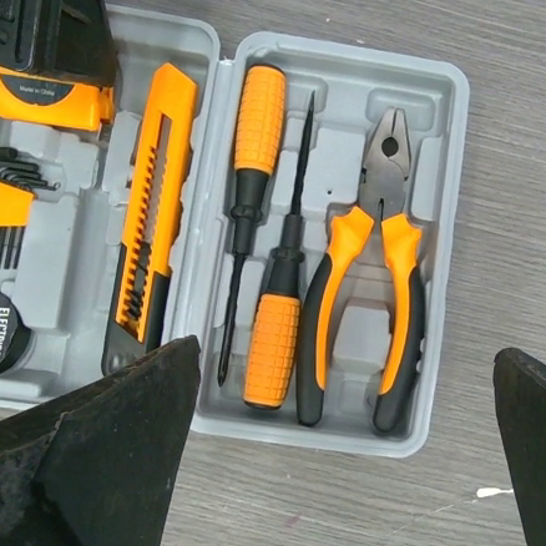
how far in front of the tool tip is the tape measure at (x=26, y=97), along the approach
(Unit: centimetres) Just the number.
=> 15.4
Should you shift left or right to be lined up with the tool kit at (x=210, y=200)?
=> left
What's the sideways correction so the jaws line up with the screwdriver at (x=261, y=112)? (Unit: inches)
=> left by 1.7
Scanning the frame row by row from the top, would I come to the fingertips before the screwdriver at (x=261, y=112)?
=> Nope
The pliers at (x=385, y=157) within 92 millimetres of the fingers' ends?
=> Nope
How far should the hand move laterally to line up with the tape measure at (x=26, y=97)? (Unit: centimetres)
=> left by 15.5
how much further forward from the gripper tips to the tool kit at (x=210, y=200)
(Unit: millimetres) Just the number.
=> 121
